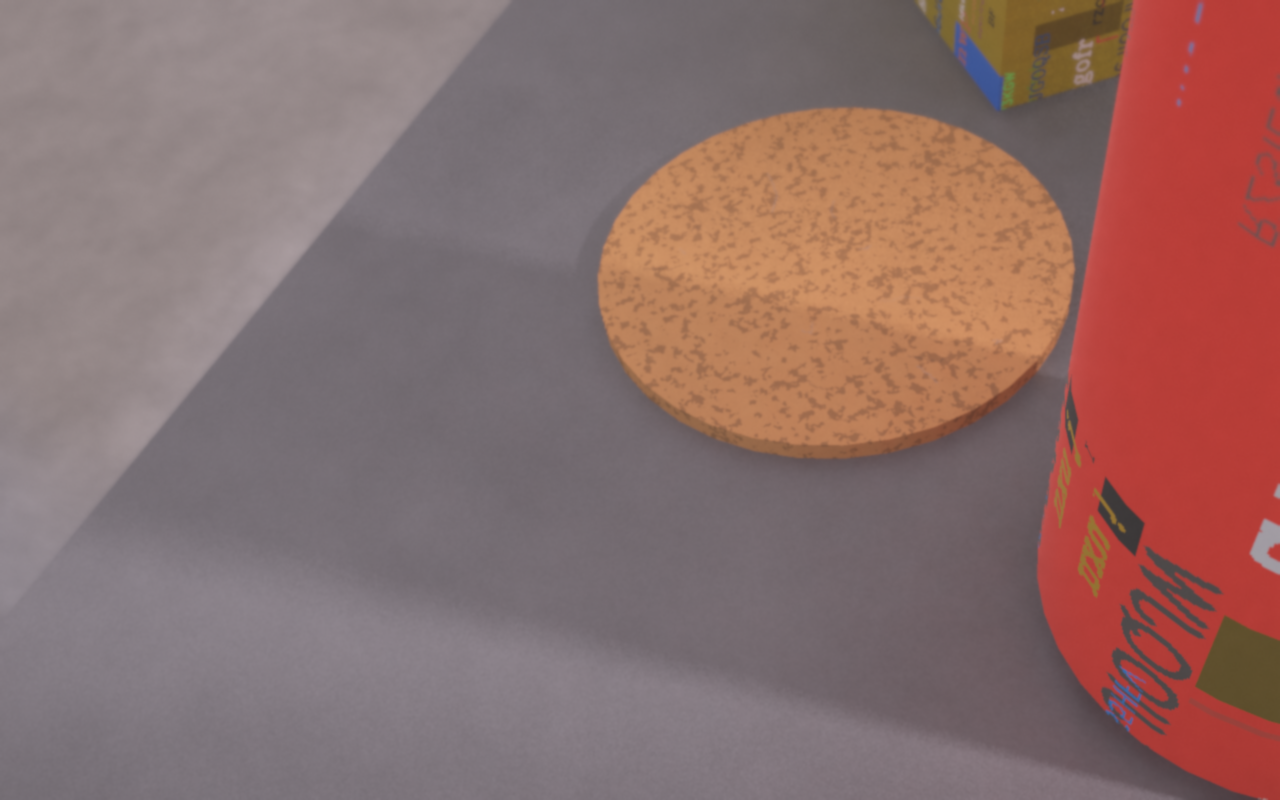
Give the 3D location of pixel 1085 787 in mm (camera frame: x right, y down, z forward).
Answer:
(65, 56, 187)

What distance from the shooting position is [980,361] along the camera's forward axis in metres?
0.233

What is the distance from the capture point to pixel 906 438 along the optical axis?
0.743 feet

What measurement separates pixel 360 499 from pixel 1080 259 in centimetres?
14.6

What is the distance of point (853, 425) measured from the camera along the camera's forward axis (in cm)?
22.9

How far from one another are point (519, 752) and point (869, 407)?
8.6 centimetres

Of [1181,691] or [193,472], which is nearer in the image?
[1181,691]

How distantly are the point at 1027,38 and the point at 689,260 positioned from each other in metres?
0.085

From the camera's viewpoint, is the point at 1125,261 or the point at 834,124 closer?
the point at 1125,261

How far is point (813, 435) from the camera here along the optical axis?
0.228 meters

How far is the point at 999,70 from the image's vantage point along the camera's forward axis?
27.3cm

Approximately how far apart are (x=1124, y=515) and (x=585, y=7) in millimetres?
221

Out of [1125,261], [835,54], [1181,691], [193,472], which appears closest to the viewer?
[1125,261]

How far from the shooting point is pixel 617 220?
27.1cm

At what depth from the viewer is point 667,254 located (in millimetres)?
263

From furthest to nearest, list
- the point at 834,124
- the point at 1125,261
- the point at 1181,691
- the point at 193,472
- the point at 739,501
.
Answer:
1. the point at 834,124
2. the point at 193,472
3. the point at 739,501
4. the point at 1181,691
5. the point at 1125,261

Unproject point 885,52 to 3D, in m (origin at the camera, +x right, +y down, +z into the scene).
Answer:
(0.058, -0.081, 0.300)

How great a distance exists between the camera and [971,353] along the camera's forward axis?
0.235 meters

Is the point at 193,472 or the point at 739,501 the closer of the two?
the point at 739,501

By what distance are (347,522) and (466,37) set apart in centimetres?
139.9

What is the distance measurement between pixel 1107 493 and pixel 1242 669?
0.026 metres

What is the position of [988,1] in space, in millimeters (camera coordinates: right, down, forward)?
(73, -83, 268)

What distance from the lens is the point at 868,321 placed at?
0.799ft
